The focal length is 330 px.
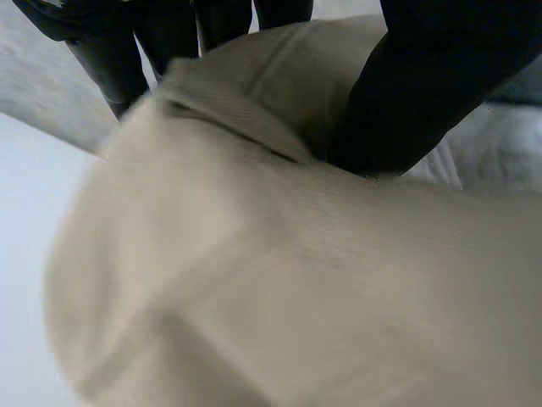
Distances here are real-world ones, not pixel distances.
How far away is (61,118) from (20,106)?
2.76 inches

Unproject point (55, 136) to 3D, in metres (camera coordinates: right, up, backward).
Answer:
(-0.353, 0.115, -0.537)

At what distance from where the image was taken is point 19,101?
0.54 meters

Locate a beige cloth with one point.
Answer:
(296, 280)

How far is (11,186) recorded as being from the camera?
459 millimetres

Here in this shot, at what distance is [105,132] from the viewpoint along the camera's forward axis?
1.751 feet

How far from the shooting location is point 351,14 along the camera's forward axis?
1.532 feet

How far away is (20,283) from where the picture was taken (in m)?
0.39

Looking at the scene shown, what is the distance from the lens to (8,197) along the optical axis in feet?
1.47

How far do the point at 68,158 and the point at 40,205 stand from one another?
95mm

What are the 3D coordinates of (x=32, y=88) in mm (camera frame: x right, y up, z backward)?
(-384, 189, -529)

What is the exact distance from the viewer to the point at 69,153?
520mm

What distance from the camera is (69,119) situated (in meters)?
0.53

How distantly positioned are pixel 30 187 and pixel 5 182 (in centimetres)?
3.3

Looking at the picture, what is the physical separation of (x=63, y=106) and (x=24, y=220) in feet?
0.67
